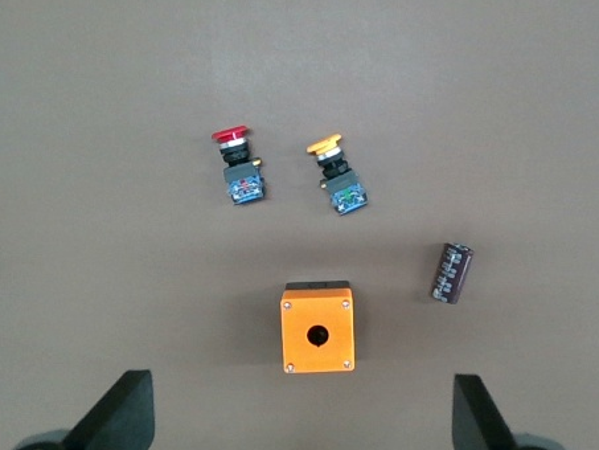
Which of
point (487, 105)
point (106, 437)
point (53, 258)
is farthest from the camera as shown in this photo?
point (53, 258)

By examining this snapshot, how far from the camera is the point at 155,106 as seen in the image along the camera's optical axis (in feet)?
1.81

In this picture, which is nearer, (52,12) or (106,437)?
(106,437)

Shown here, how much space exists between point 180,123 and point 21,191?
7.44 inches

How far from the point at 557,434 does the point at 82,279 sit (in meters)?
0.58

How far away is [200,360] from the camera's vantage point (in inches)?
23.60

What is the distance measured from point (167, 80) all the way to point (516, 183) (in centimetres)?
39.3

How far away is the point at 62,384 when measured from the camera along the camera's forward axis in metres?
0.61

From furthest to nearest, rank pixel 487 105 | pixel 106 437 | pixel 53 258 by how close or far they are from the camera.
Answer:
pixel 53 258 → pixel 487 105 → pixel 106 437

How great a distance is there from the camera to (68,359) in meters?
0.61

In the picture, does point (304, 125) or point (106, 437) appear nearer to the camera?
point (106, 437)

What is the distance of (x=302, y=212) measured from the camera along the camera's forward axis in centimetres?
56.3

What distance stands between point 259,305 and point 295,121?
0.21 meters

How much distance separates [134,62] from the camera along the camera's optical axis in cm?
54.6

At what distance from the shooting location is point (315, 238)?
22.35 inches

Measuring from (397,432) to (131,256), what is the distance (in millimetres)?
365

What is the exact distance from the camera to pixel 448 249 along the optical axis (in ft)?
1.80

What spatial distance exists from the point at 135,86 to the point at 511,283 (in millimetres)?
464

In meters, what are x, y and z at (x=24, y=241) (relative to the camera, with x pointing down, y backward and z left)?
(0.017, -0.586, 0.301)

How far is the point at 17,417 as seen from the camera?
24.53 inches

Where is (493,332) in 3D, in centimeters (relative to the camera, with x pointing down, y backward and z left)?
(12.3, -57.5, -22.2)

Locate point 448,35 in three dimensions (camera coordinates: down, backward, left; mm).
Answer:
(-201, -521, -158)
